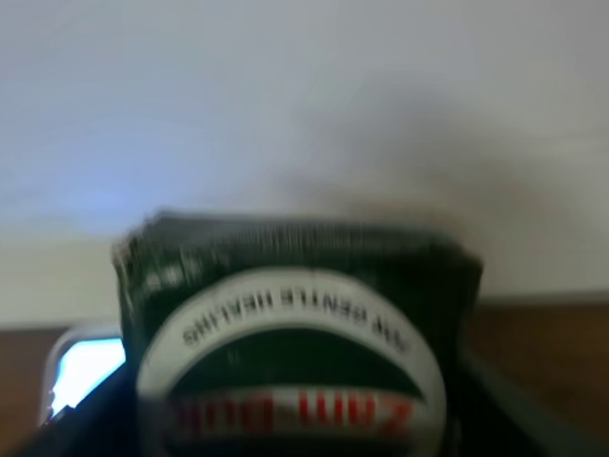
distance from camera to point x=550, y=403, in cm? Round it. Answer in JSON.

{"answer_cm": 27}

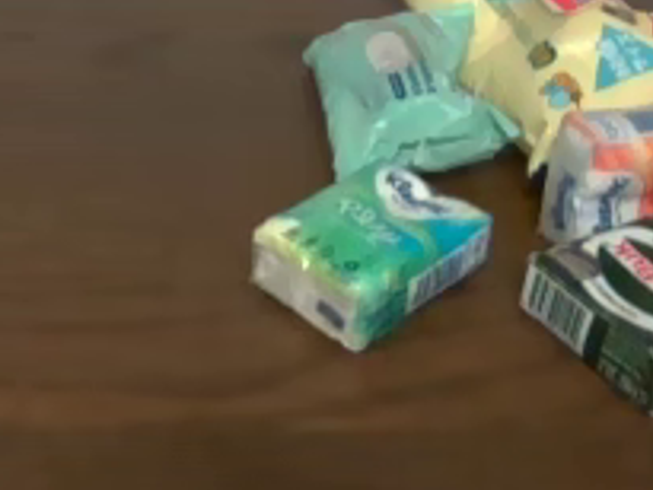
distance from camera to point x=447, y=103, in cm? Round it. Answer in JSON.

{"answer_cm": 44}

